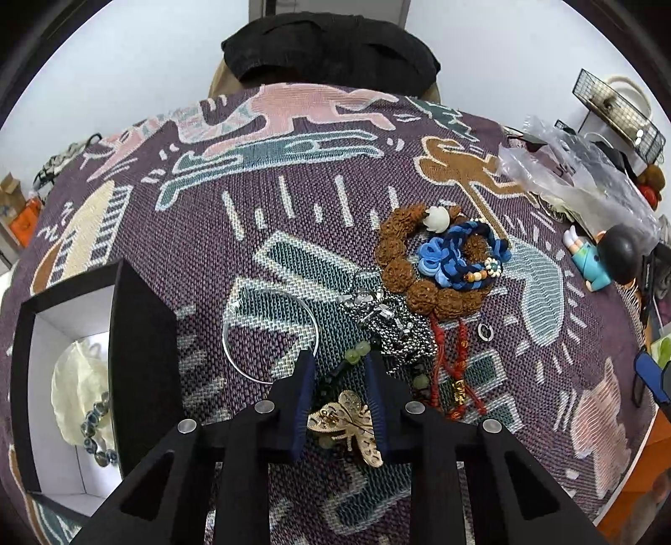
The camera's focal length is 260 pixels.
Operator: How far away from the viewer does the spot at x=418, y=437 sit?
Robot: 6 centimeters
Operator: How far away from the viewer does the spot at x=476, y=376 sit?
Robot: 13 centimeters
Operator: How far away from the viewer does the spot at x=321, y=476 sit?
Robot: 10 centimeters
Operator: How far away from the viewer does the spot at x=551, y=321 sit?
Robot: 16 centimeters
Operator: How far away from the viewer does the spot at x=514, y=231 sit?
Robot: 20 centimeters
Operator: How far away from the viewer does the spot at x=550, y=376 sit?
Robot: 13 centimeters
